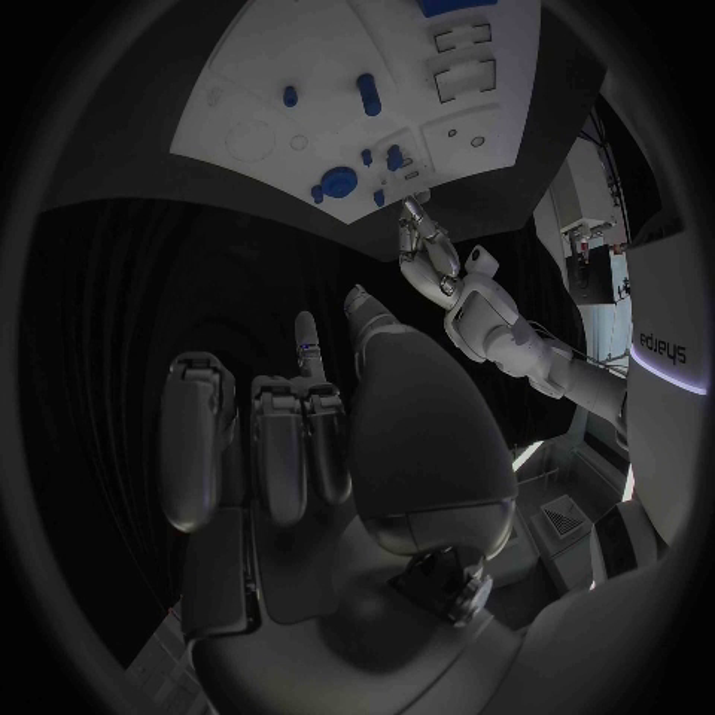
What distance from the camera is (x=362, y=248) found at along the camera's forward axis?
25.92 inches

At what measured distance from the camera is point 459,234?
600 mm

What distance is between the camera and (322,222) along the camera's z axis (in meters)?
0.439

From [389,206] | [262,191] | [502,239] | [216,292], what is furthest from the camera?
[502,239]

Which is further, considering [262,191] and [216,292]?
[216,292]

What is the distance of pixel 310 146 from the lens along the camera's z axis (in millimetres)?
210

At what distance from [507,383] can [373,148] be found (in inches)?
48.53

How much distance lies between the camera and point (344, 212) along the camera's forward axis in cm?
40.4

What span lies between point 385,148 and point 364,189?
108mm

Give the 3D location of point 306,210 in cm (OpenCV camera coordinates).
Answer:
(-9.9, -24.8, 37.6)

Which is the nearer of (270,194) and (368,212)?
(270,194)

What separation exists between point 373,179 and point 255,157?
0.203 metres

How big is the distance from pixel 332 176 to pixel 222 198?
0.190 meters

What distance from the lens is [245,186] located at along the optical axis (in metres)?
0.250

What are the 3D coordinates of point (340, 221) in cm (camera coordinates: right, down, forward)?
(-3.0, -26.5, 44.7)

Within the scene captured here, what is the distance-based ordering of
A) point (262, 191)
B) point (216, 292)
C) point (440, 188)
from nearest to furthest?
point (262, 191) → point (440, 188) → point (216, 292)

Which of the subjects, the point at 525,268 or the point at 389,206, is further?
the point at 525,268

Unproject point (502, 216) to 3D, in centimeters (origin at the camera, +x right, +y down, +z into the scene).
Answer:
(45.7, -34.2, 45.2)

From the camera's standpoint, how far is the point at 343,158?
0.246 m

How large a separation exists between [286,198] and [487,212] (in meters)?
0.525

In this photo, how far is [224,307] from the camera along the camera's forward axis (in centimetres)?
65.5

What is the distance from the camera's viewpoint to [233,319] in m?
0.653

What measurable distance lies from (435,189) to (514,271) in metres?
1.036
